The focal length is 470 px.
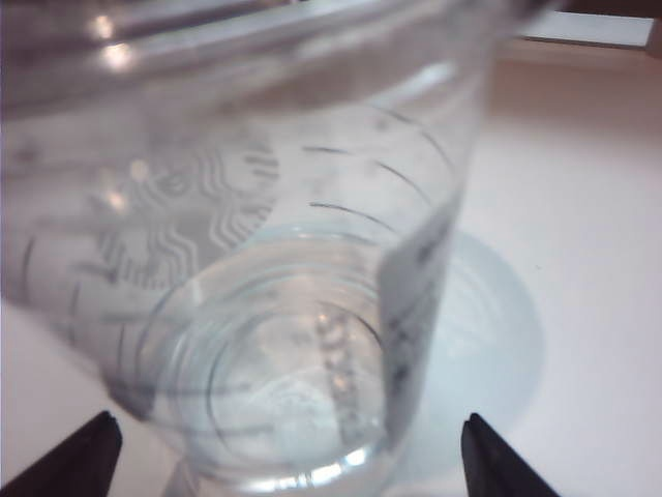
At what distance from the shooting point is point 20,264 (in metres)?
0.192

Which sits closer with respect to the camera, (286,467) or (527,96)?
(286,467)

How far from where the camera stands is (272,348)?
150 millimetres

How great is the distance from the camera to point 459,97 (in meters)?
0.250

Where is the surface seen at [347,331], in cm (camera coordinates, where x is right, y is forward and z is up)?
(0.3, 15.3, -2.8)

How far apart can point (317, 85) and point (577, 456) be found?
226 millimetres

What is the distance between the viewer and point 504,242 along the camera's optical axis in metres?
0.172

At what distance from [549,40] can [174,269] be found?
25.6 cm

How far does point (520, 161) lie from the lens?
0.206 metres

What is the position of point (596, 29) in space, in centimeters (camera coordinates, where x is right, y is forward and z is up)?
(15.6, 28.4, 13.1)

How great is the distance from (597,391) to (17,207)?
24.1 centimetres

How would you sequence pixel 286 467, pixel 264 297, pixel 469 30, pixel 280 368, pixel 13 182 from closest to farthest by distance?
pixel 286 467 < pixel 280 368 < pixel 264 297 < pixel 13 182 < pixel 469 30

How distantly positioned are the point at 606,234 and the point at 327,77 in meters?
0.180

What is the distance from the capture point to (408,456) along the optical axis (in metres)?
0.122

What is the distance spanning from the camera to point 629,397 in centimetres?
12.7

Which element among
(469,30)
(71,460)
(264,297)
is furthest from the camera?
(469,30)

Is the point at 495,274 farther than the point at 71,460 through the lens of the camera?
Yes

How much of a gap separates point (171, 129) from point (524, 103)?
0.183 metres

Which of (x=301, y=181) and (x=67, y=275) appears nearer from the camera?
(x=67, y=275)

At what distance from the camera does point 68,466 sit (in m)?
0.083

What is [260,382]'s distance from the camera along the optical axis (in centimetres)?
14.2

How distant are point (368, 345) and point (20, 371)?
0.376ft

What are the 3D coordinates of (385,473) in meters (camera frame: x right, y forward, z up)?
(0.012, 0.120, -0.057)
